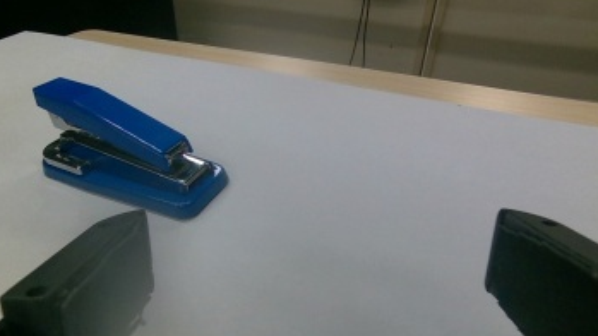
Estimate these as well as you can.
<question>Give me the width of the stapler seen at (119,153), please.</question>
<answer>roughly 5.7 cm</answer>
